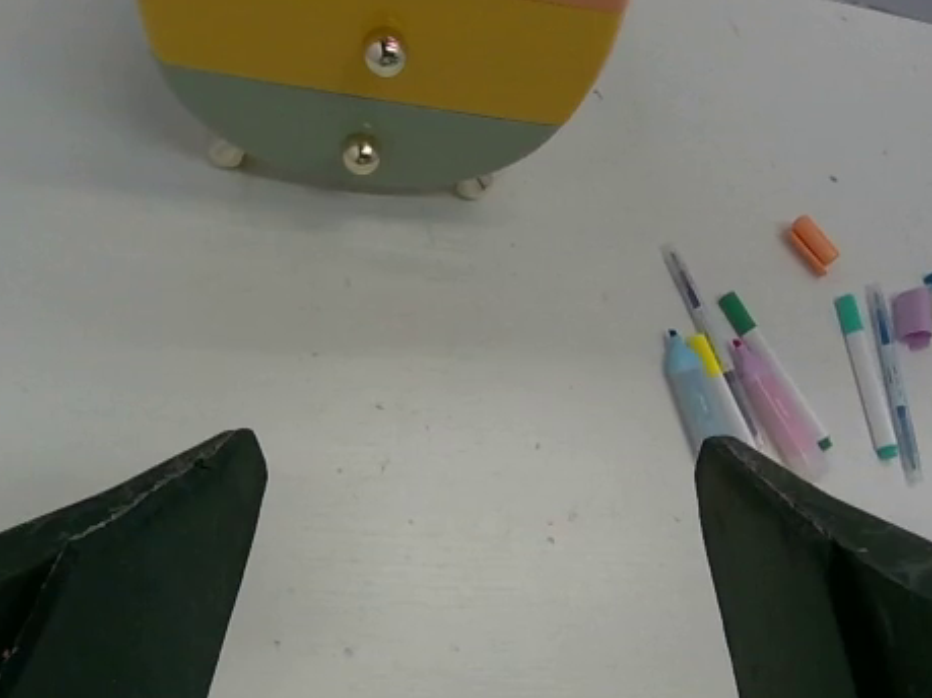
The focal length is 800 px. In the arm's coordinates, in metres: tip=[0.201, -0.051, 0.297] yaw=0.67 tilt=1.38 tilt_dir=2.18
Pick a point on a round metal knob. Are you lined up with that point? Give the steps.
Round metal knob: at (384, 55)
Going straight down, the gripper lands at: (318, 652)
Gap right in the picture ≈ -0.013 m, ignoring height (the point only appears right of the landing spot because of the viewpoint)
Gap up in the picture ≈ 0.249 m
Picture right, in the arm's axes = (cos(yaw), sin(yaw)) = (cos(0.67), sin(0.67)) = (0.784, 0.621)
Picture up, in the arm's axes = (-sin(yaw), cos(yaw)) = (-0.621, 0.784)
Move = gap right × picture right + gap up × picture up = -0.013 × (0.784, 0.621) + 0.249 × (-0.621, 0.784) = (-0.165, 0.187) m
Target = tip + move = (0.201, -0.051) + (-0.165, 0.187) = (0.036, 0.136) m
Distance to move = √((-0.165)² + 0.187²) = 0.249 m
Lined up (within 0.02 m)? 0.249 ≥ 0.02, so no
